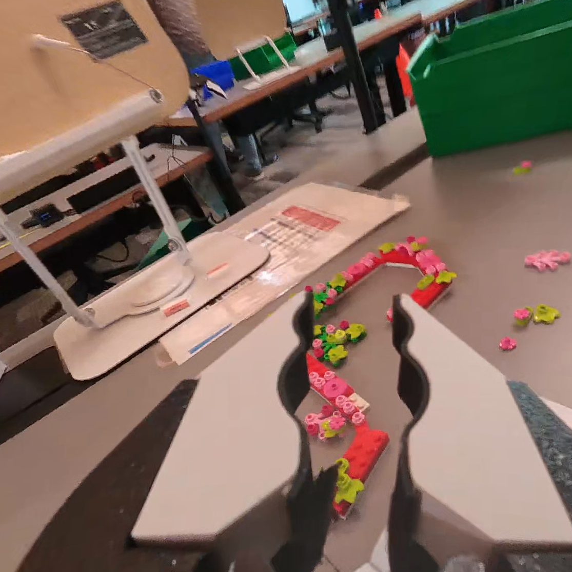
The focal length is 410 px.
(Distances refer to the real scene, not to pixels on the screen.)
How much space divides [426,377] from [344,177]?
53.0 cm

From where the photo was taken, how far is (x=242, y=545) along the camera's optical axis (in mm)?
62

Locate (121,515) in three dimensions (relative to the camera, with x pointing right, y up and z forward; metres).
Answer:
(-0.025, -0.037, 0.067)

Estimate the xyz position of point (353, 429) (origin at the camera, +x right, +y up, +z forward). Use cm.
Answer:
(4.2, -8.6, 23.3)

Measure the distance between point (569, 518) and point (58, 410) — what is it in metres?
0.41

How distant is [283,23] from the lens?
186.1 cm

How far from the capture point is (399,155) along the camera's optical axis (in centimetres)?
57.7

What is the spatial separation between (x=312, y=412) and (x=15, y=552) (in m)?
0.20

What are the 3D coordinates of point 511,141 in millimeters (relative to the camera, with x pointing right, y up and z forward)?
(270, 168, 474)

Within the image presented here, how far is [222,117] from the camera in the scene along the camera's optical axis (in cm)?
168.2

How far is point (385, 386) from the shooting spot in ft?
0.82

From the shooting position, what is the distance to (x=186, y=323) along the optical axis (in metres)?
0.42

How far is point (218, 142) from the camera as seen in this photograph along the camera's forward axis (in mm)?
1913

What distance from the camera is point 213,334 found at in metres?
0.38

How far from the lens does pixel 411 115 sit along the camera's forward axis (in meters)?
0.71
